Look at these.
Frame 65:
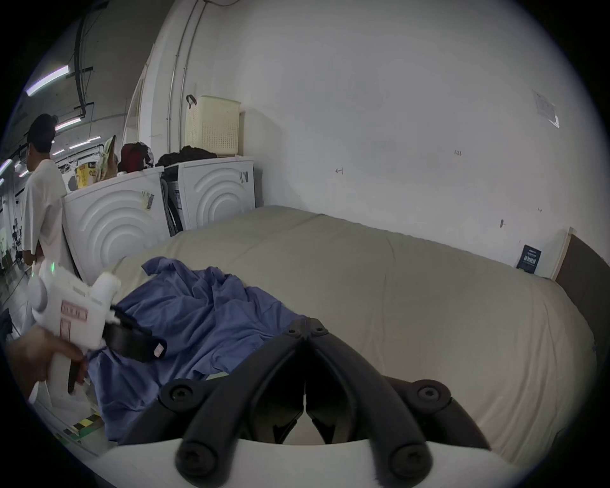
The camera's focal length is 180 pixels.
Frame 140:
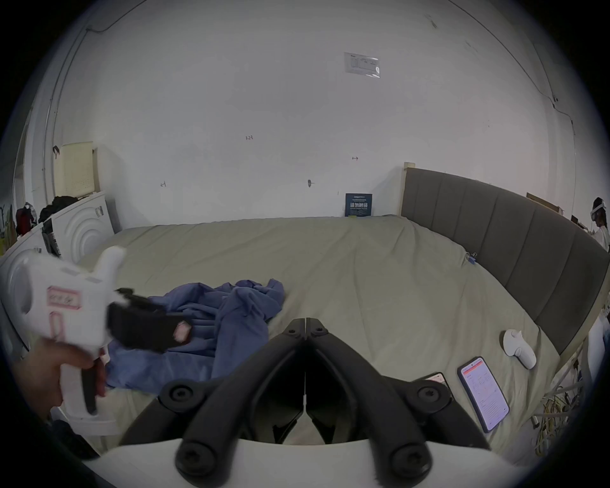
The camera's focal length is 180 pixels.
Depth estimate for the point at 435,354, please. 248 millimeters
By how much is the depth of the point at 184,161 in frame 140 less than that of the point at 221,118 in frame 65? 137 millimeters
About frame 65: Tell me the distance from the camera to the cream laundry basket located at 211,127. 995 millimeters
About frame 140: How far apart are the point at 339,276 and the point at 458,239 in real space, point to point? 533 millimeters
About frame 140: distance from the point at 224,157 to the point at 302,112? 518 millimeters
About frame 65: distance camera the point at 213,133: 1022 millimeters
